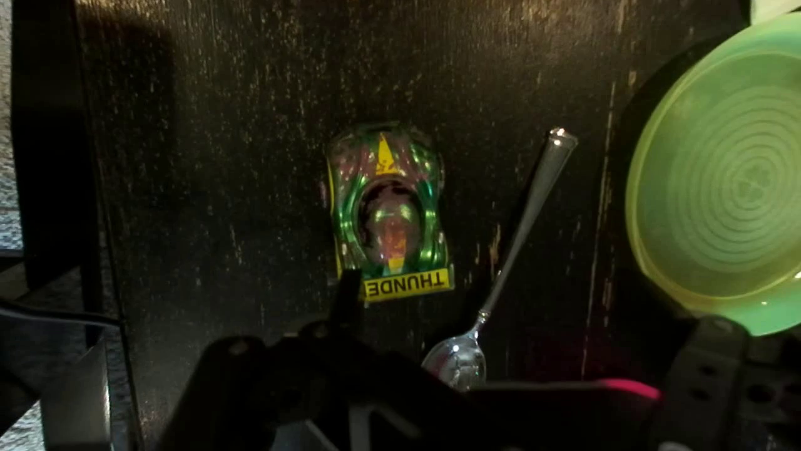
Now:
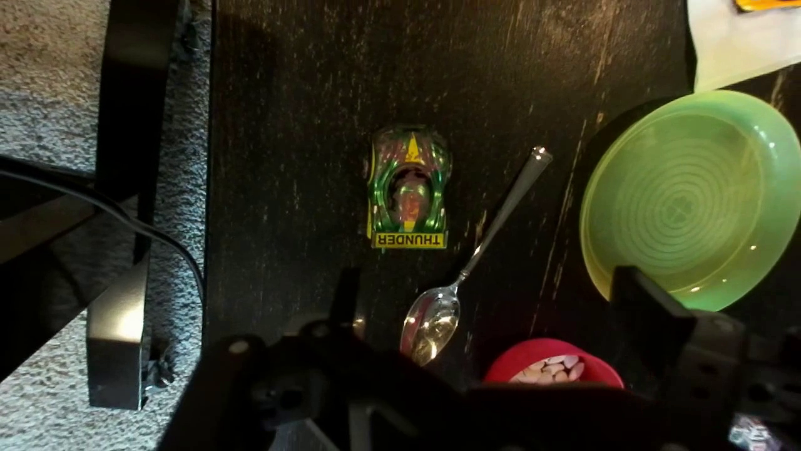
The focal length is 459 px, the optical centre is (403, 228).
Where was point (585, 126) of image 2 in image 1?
[614, 91]
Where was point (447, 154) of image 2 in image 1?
[434, 156]
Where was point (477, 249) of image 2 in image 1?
[495, 279]
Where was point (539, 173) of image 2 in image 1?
[562, 164]
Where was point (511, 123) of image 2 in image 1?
[515, 102]
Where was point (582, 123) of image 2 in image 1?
[610, 89]
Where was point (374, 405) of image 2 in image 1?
on the gripper
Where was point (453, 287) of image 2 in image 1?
[471, 333]
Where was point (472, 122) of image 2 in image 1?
[462, 109]
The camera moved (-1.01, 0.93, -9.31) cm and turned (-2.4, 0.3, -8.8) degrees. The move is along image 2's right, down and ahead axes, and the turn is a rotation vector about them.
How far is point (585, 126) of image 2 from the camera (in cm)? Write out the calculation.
In image 1: (614, 91)
Lens distortion: small
With the camera's turn undone = (614, 91) rotated by (2.4, -0.3, 8.8) degrees = (634, 104)
Parallax in x = 634 - 585 = 49 px
Pixels from centre = 634 - 403 = 231 px
Depth = (focal length * move right - pixels from centre * move ahead) / parallax = (459 * (-1.01) - 231 * (-9.31)) / 49 = (-463.59 - (-2150.61)) / 49 = 1687.02 / 49 = 34.4 cm
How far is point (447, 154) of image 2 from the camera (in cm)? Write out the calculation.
In image 1: (434, 156)
Lens distortion: small
With the camera's turn undone = (434, 156) rotated by (2.4, -0.3, 8.8) degrees = (444, 142)
Parallax in y = 142 - 154 = -12 px
Pixels from centre = 142 - 228 = -86 px
Depth = (focal length * move down - pixels from centre * move ahead) / parallax = (459 * 0.93 - (-86) * (-9.31)) / (-12) = (426.87 - 800.66) / (-12) = -373.79 / (-12) = 31.1 cm
